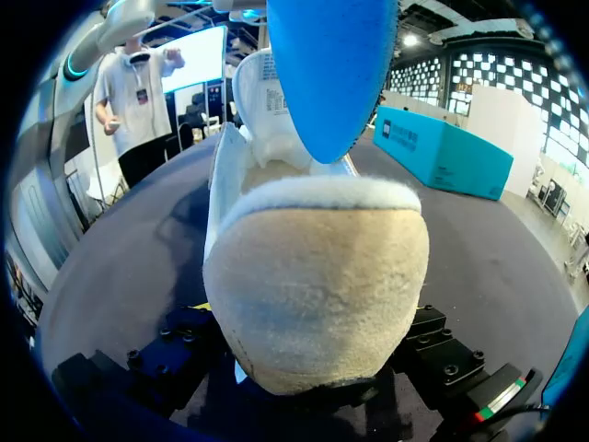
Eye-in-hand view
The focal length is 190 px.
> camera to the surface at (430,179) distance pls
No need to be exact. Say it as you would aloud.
Thirty-two centimetres.
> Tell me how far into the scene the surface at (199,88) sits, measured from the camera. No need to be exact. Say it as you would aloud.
Two hundred ninety-seven centimetres.
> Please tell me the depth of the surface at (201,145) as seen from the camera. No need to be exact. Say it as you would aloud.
Fifty-five centimetres.
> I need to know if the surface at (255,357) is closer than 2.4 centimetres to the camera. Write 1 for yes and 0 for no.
0
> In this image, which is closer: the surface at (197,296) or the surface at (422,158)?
The surface at (197,296).
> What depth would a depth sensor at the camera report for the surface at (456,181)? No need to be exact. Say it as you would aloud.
Thirty-one centimetres.
